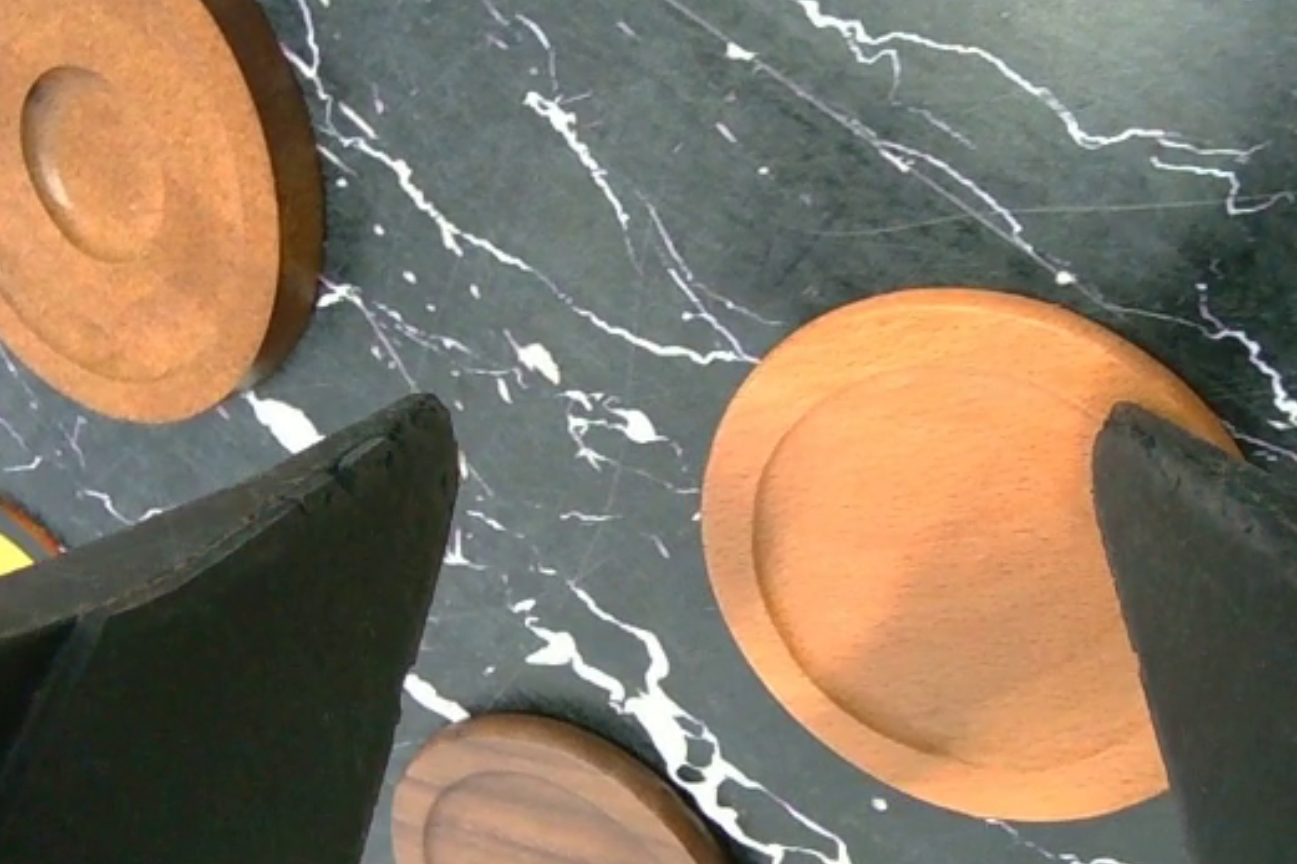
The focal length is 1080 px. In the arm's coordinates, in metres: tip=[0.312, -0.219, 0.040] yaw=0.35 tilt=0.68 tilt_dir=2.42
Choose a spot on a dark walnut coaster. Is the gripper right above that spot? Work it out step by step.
Dark walnut coaster: pixel (536, 812)
Spot straight below the gripper: (809, 383)
Gap right in the picture ~ -0.062 m
Gap up in the picture ~ -0.107 m
Picture right, in the arm's axes = (cos(yaw), sin(yaw)) = (cos(0.35), sin(0.35)) = (0.939, 0.343)
Picture up, in the arm's axes = (-sin(yaw), cos(yaw)) = (-0.343, 0.939)
Move = gap right * picture right + gap up * picture up = -0.062 * (0.939, 0.343) + (-0.107) * (-0.343, 0.939) = (-0.022, -0.122) m
New position = tip + move = (0.312, -0.219) + (-0.022, -0.122) = (0.290, -0.341) m
Length of the move = sqrt((-0.022)**2 + (-0.122)**2) = 0.124 m
Lined up (within 0.02 m)? 0.124 >= 0.02, so no
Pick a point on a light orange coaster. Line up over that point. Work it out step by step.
Light orange coaster: pixel (924, 544)
Spot straight below the gripper: (809, 383)
Gap right in the picture ~ 0.018 m
Gap up in the picture ~ -0.024 m
Picture right, in the arm's axes = (cos(yaw), sin(yaw)) = (cos(0.35), sin(0.35)) = (0.939, 0.343)
Picture up, in the arm's axes = (-sin(yaw), cos(yaw)) = (-0.343, 0.939)
Move = gap right * picture right + gap up * picture up = 0.018 * (0.939, 0.343) + (-0.024) * (-0.343, 0.939) = (0.025, -0.016) m
New position = tip + move = (0.312, -0.219) + (0.025, -0.016) = (0.337, -0.235) m
Length of the move = sqrt(0.025**2 + (-0.016)**2) = 0.030 m
Already lined up (within 0.02 m)? 0.030 >= 0.02, so no
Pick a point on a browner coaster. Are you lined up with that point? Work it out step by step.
Browner coaster: pixel (90, 143)
Spot straight below the gripper: (809, 383)
Gap right in the picture ~ -0.160 m
Gap up in the picture ~ 0.025 m
Picture right, in the arm's axes = (cos(yaw), sin(yaw)) = (cos(0.35), sin(0.35)) = (0.939, 0.343)
Picture up, in the arm's axes = (-sin(yaw), cos(yaw)) = (-0.343, 0.939)
Move = gap right * picture right + gap up * picture up = -0.160 * (0.939, 0.343) + 0.025 * (-0.343, 0.939) = (-0.159, -0.031) m
New position = tip + move = (0.312, -0.219) + (-0.159, -0.031) = (0.153, -0.250) m
Length of the move = sqrt((-0.159)**2 + (-0.031)**2) = 0.162 m
Lined up (within 0.02 m)? 0.162 >= 0.02, so no
